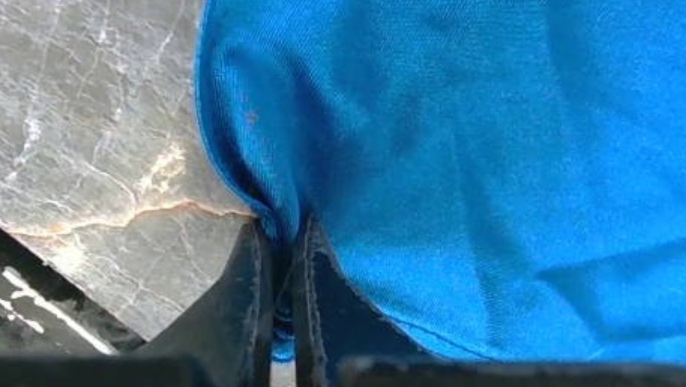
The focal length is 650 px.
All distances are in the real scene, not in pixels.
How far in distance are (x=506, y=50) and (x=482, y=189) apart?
33mm

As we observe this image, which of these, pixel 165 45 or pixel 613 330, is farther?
pixel 613 330

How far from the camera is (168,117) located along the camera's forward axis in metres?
0.135

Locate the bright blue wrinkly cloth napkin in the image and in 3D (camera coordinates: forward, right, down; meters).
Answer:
(592, 72), at (0.138, 0.052, -0.025)

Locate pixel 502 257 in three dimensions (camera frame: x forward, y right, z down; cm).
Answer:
(16.0, 3.8, 1.5)

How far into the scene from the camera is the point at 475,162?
5.78 inches

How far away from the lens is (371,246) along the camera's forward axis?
0.155 meters

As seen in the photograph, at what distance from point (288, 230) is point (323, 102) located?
0.028m

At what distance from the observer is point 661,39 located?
13.6cm

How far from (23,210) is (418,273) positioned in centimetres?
9.4

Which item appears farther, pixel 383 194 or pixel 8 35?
pixel 383 194

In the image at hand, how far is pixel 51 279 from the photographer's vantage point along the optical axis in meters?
0.154

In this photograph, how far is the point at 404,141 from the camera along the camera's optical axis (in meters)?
0.142

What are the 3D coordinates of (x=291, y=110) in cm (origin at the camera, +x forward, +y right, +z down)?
(13.4, -1.1, -1.7)

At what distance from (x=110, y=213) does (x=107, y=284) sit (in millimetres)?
21

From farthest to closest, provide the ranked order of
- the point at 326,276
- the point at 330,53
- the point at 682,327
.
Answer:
1. the point at 682,327
2. the point at 330,53
3. the point at 326,276

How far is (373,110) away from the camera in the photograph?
138 mm

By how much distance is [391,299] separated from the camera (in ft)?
0.535
